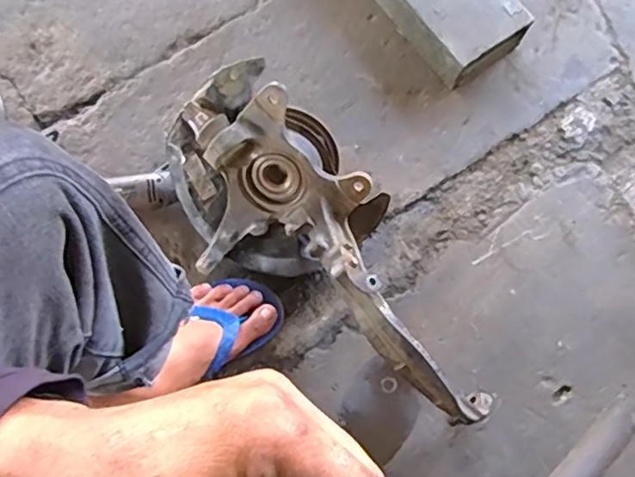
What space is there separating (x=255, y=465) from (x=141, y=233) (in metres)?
0.282

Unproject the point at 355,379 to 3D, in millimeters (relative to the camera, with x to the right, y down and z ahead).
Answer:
(48, 177, 742)

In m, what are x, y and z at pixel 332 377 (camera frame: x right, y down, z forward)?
(0.019, 0.175, 0.746)

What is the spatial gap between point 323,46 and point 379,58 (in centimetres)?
8.2

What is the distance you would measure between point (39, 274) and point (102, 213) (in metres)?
0.088

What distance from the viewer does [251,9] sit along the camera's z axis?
884 mm

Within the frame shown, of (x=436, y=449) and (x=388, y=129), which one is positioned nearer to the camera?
(x=436, y=449)

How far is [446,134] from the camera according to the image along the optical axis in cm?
82.9

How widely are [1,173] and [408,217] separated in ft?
1.912

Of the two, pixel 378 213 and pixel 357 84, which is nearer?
pixel 378 213

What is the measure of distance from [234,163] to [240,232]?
8.8 cm

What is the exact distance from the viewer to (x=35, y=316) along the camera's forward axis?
0.314 meters

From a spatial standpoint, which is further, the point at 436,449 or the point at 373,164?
the point at 373,164

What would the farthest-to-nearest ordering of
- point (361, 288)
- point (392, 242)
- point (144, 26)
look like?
point (144, 26), point (392, 242), point (361, 288)

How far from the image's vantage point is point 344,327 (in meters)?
0.762

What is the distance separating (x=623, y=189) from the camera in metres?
0.813

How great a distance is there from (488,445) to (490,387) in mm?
69

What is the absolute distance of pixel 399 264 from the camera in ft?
2.575

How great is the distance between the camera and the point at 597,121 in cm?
84.1

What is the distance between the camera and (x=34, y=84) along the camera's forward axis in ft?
2.777

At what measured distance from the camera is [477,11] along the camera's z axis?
80.1 centimetres

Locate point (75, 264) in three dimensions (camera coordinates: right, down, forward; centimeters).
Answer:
(-13.8, 1.5, 33.6)

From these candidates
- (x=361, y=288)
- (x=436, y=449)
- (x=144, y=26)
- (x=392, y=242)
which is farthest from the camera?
(x=144, y=26)
